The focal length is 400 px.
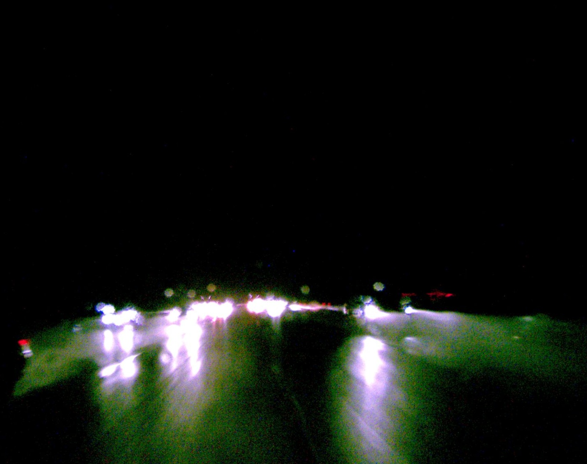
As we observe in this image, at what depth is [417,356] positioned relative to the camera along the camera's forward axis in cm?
1109

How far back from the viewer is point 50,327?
28173 mm

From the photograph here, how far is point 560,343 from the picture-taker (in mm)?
13035

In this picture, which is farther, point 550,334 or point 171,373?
point 550,334

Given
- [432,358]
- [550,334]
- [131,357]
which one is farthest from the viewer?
[550,334]

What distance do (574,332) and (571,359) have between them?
2795 mm

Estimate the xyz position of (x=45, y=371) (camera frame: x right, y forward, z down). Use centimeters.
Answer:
(-652, 922, 348)

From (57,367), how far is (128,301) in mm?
55192

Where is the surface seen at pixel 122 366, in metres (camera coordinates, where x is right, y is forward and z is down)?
(-4.71, 9.97, 3.51)

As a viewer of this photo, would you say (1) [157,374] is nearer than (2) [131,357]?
Yes

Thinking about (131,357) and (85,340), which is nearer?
(131,357)

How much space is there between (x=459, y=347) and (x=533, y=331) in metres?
3.10

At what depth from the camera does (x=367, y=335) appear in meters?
17.3

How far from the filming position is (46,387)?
712 centimetres

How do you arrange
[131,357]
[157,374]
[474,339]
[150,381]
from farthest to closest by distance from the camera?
[474,339] → [131,357] → [157,374] → [150,381]

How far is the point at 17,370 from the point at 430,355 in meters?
10.00

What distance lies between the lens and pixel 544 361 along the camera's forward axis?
10087 mm

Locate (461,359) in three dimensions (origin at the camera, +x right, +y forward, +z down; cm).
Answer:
(407, 1039, 316)

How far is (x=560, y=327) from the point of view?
43.8ft

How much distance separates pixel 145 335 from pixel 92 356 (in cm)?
757

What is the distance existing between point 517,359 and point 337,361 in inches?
171

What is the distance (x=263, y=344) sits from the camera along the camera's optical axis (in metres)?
14.1

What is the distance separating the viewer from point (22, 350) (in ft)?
21.0
